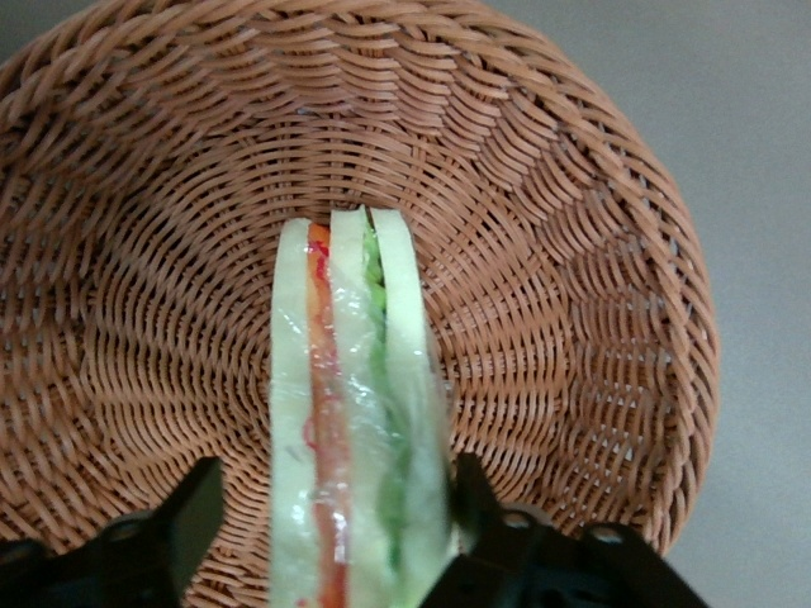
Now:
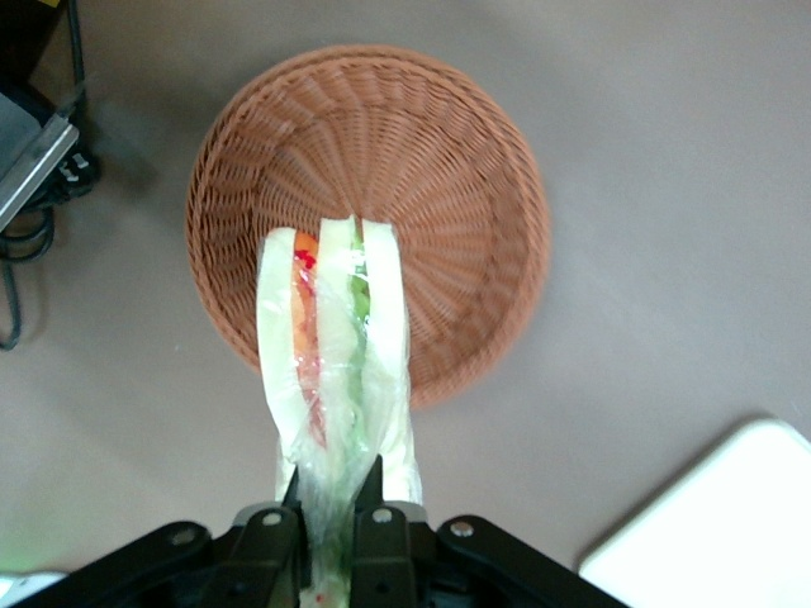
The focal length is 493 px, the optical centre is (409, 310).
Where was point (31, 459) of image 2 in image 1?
out of view
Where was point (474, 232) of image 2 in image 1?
[534, 367]
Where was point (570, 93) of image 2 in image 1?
[722, 99]
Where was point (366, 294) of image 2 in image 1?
moved
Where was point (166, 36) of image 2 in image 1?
out of view
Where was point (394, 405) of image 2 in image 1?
moved
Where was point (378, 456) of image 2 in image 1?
moved
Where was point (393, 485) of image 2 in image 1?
moved
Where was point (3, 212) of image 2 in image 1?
out of view
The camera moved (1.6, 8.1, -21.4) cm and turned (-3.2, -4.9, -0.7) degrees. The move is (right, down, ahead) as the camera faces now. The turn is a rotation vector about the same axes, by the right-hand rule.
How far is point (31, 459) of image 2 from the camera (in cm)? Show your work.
In image 1: out of view, so can't triangulate
Estimated depth ≈ 54.0 cm
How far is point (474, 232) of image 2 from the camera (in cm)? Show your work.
In image 1: (534, 367)
Lens distortion: small
Without the rotation = (534, 367) rotated by (3.2, 4.9, 0.7) degrees = (579, 342)
Shift in y = 342 − 232 = 110 px
Pixels from centre = 342 − 310 = 32 px
Depth = (focal length × move down − pixels from centre × move ahead) / shift = (493 × 8.1 − 32 × (-21.4)) / 110 = (3993.3 − (-684.8)) / 110 = 4678.1 / 110 = 42.5 cm
